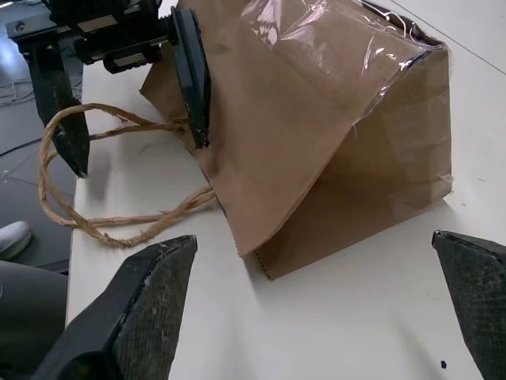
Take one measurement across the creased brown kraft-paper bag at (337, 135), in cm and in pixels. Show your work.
True size ≈ 16.2 cm
Opposite edges: (186, 140), (449, 133)
Size in the image = √((449 − 186)² + (140 − 133)²) = 263 px
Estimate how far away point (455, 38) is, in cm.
37.8
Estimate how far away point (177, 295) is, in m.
0.086
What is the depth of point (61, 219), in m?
0.192
